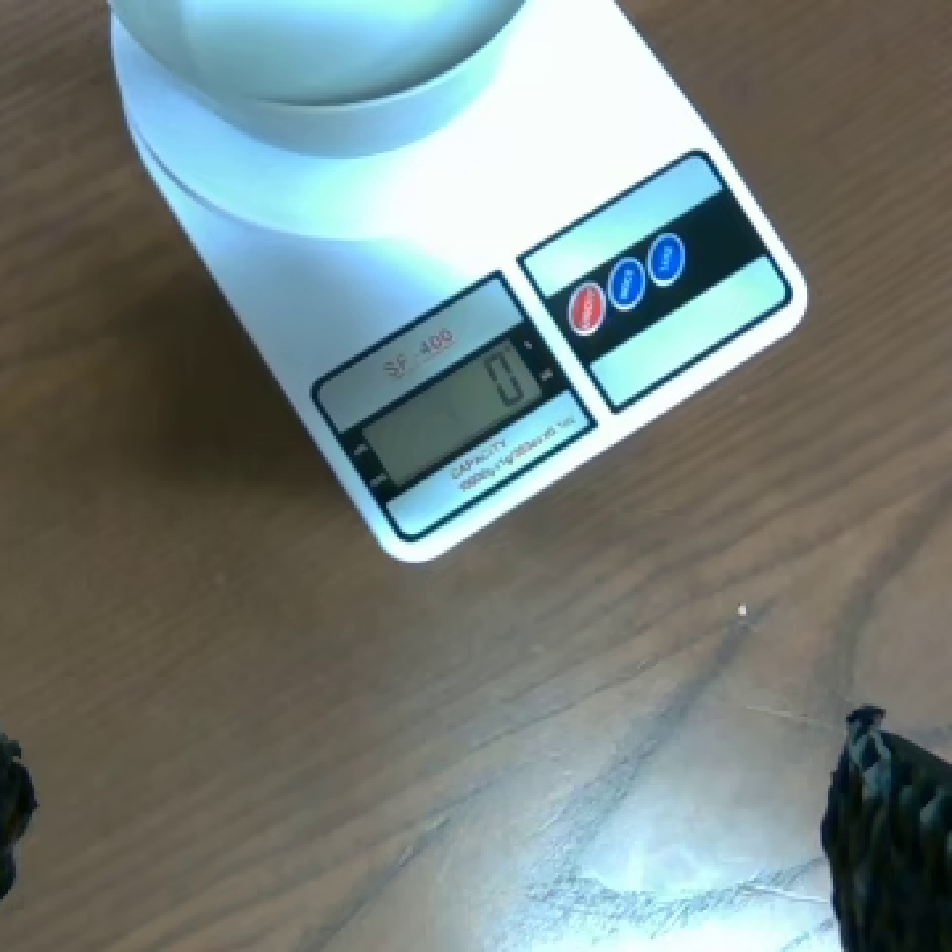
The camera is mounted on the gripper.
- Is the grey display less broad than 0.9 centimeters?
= no
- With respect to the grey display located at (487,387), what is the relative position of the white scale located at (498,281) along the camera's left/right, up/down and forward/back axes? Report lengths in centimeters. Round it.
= right: 0; up: 3; forward: 0
